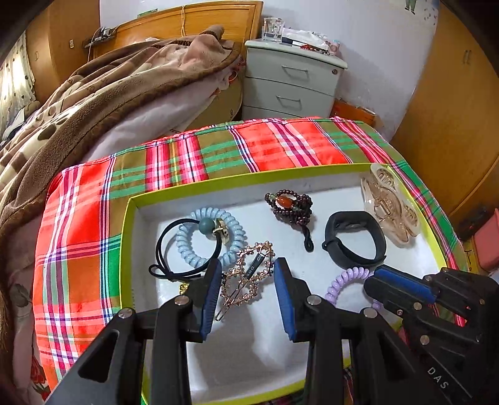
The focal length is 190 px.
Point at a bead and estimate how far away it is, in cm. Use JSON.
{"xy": [206, 224], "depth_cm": 14.4}
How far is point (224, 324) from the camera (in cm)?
11.5
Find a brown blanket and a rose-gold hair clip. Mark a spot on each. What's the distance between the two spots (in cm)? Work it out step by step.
Brown blanket: at (128, 73), depth ~ 54.6 cm
Rose-gold hair clip: at (250, 277), depth ~ 12.8 cm
Difference across the image ~ 83.7 cm
Depth difference = 54.6 - 12.8 = 41.8 cm
Total distance = sqrt(difference across the image**2 + depth difference**2) = sqrt(83.7**2 + 41.8**2) = 93.6 cm
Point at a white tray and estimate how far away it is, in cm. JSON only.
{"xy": [246, 362], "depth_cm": 10.1}
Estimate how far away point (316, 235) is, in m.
0.160
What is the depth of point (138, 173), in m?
0.184
